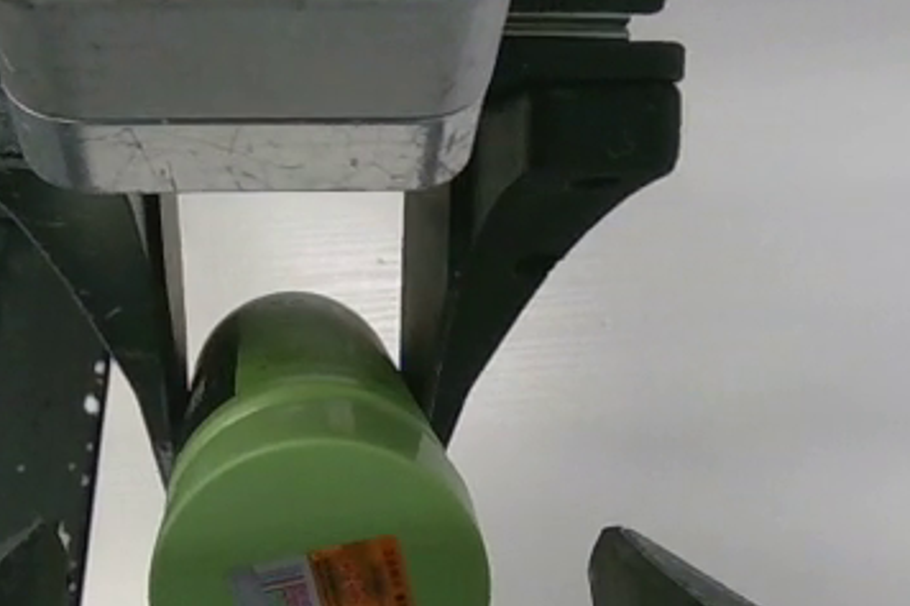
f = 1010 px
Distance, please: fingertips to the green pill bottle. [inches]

Approximately 0.3 inches.

